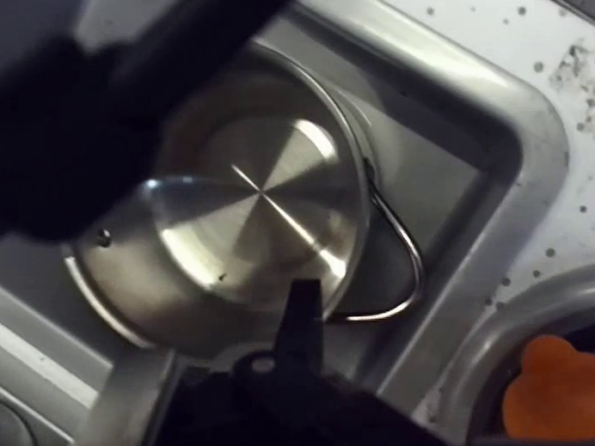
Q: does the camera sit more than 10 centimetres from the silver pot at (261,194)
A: Yep.
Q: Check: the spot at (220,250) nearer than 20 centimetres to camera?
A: Nope.
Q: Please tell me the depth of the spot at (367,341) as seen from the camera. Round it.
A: 25 centimetres.
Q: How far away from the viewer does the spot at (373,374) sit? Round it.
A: 24 centimetres.
